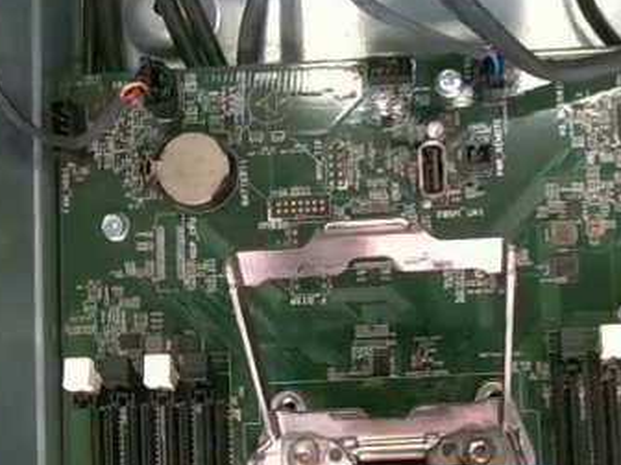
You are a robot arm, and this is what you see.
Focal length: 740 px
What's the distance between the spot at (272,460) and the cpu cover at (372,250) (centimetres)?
approx 6.2 cm
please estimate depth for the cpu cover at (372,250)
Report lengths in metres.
0.200 m from the camera.
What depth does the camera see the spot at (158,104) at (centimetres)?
It's about 20.4 cm away.
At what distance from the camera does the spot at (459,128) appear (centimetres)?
Around 20.2 cm.
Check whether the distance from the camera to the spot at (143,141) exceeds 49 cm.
No.
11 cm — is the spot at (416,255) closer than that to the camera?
No.
